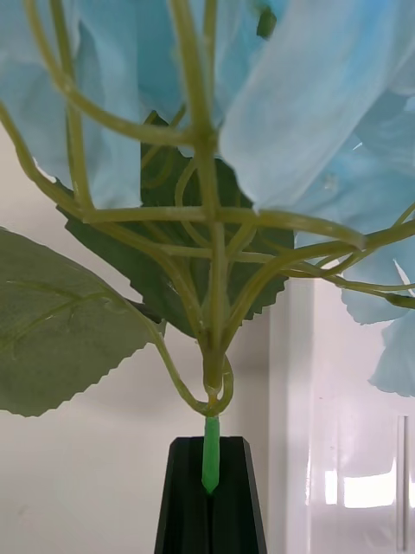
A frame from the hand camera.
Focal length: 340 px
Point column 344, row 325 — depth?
Roughly 18.8 centimeters.
